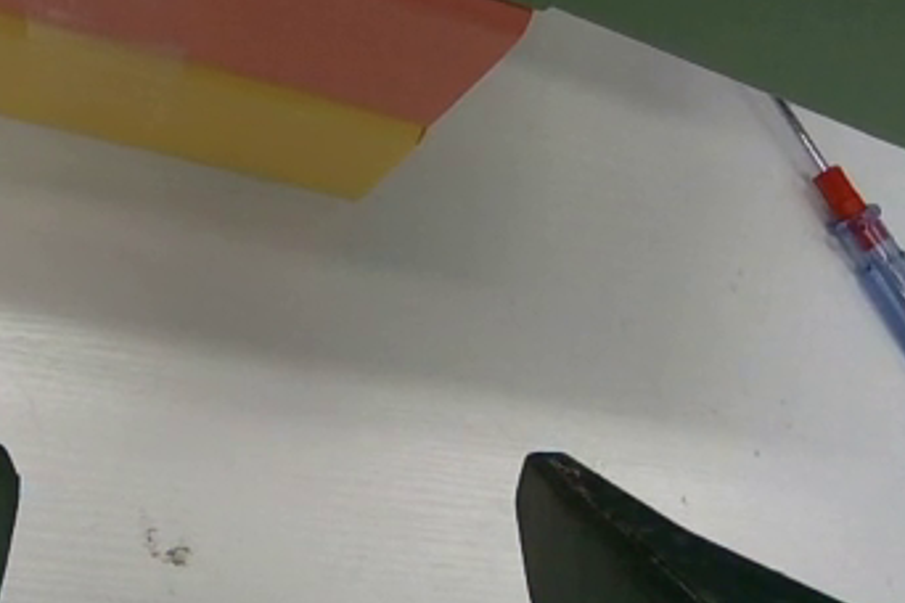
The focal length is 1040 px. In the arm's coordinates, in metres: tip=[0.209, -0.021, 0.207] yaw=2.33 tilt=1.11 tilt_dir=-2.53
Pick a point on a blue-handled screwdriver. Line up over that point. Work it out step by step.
Blue-handled screwdriver: pixel (887, 271)
Where the gripper would land: (123, 523)
Offset right in the picture ≈ 0.308 m
Offset up in the picture ≈ 0.106 m
Picture right, in the arm's axes = (cos(yaw), sin(yaw)) = (cos(2.33), sin(2.33)) = (-0.688, 0.725)
Picture up, in the arm's axes = (-sin(yaw), cos(yaw)) = (-0.725, -0.688)
Move = offset right · picture right + offset up · picture up = 0.308 · (-0.688, 0.725) + 0.106 · (-0.725, -0.688) = (-0.289, 0.150) m
New position = tip + move = (0.209, -0.021) + (-0.289, 0.150) = (-0.080, 0.129) m
Length of the move = √((-0.289)² + 0.150²) = 0.326 m
Lined up before the move (within 0.02 m)? 0.326 ≥ 0.02, so no
